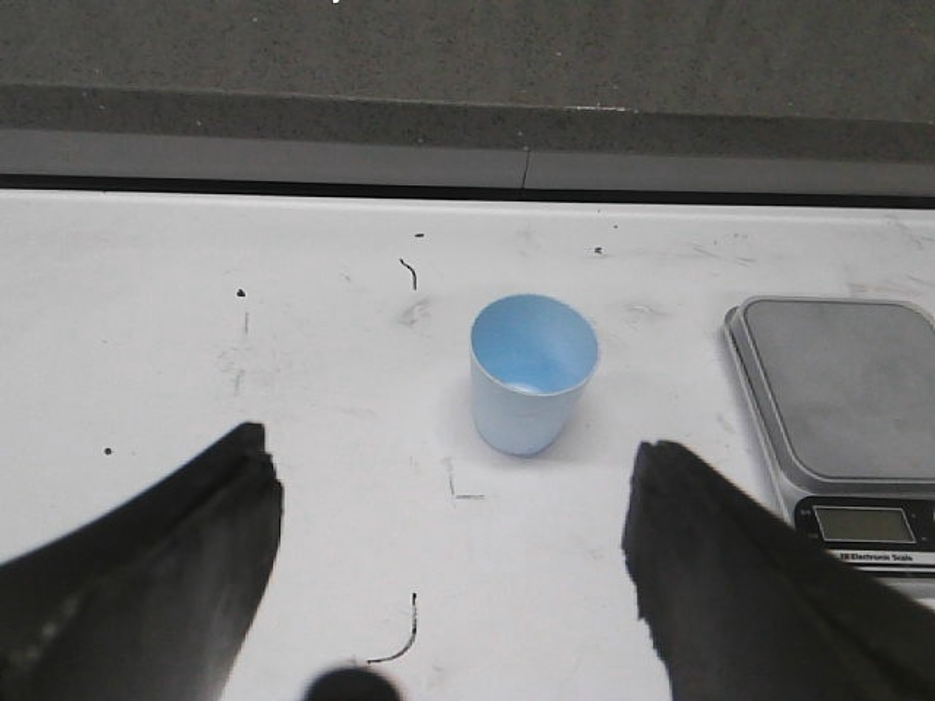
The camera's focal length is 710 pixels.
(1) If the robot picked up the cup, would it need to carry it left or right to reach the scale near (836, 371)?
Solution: Right.
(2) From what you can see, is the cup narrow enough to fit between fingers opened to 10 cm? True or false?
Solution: True.
